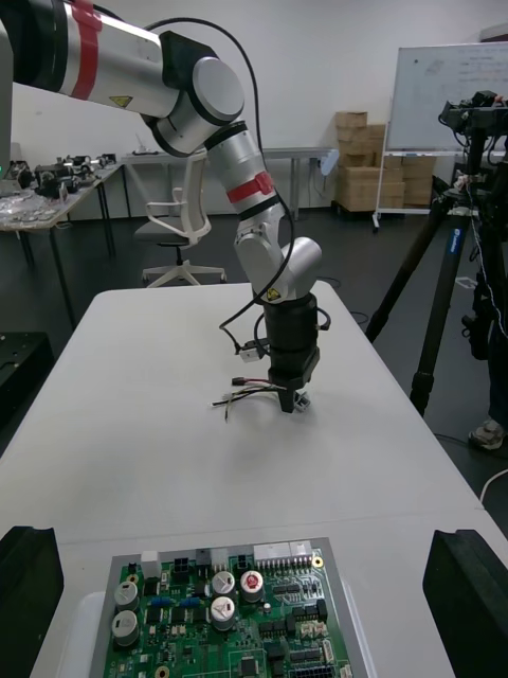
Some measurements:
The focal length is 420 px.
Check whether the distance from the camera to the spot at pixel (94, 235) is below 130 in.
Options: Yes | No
No
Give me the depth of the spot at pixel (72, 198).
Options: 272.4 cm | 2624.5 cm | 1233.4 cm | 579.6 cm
272.4 cm
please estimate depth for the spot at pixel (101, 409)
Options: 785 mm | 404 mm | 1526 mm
785 mm
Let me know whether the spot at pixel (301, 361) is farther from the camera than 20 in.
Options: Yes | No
Yes
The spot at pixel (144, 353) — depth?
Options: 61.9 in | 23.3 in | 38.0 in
38.0 in
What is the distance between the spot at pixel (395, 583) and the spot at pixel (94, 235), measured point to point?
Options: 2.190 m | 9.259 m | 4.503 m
4.503 m
